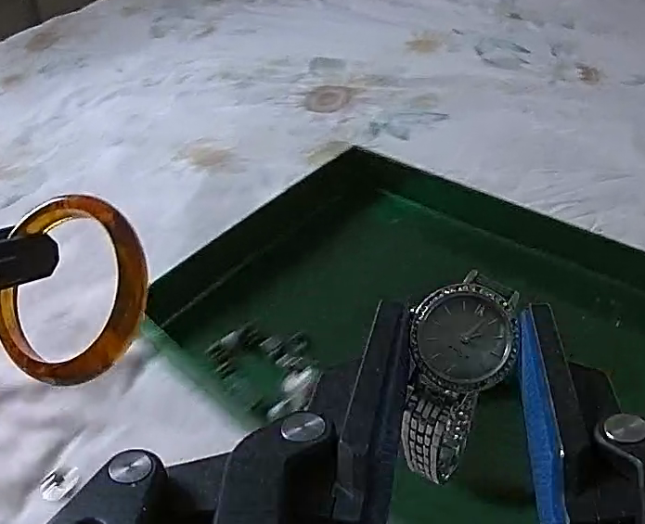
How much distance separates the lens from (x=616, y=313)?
315mm

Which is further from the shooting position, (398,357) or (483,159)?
(483,159)

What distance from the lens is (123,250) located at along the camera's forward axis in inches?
8.08

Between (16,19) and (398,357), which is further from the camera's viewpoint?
(16,19)

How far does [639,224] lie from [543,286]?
3.87 inches

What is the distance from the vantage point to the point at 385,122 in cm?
52.4

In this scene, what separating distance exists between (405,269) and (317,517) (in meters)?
0.311

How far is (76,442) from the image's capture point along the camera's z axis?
303 millimetres

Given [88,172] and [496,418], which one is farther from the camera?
[88,172]

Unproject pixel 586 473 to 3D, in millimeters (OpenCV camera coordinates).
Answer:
(34, 30, 69)

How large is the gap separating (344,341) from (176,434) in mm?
113

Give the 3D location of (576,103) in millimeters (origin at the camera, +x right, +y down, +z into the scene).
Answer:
(250, -156, 512)

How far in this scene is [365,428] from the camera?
8.1 cm

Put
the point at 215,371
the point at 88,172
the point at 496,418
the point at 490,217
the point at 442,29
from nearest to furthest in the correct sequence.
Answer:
1. the point at 496,418
2. the point at 215,371
3. the point at 490,217
4. the point at 88,172
5. the point at 442,29

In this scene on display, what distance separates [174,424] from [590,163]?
37.2cm

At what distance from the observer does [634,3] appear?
30.13 inches

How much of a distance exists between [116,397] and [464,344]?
0.272 meters

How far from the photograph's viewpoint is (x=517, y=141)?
1.545ft

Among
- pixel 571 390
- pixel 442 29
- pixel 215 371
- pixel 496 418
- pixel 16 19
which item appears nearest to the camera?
pixel 571 390

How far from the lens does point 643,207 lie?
1.245ft

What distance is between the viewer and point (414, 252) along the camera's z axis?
385 millimetres

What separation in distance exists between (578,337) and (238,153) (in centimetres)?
33.3

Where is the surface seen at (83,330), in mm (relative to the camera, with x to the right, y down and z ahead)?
(-165, 50, 366)
